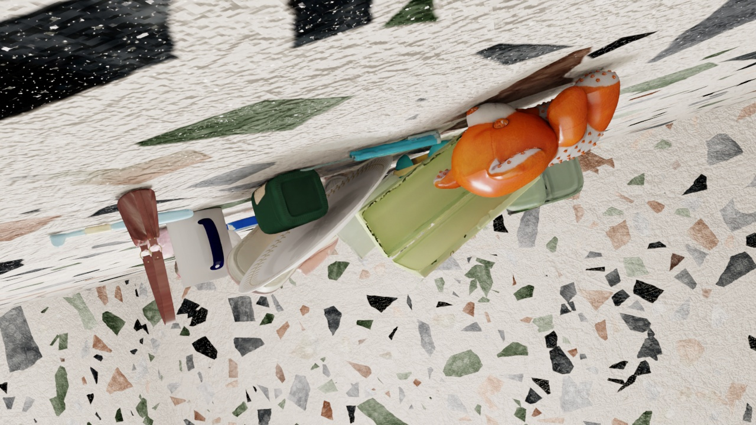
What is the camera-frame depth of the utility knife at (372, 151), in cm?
59.1
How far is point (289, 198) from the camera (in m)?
0.63
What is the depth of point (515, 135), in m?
0.49
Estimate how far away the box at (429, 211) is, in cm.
62.8
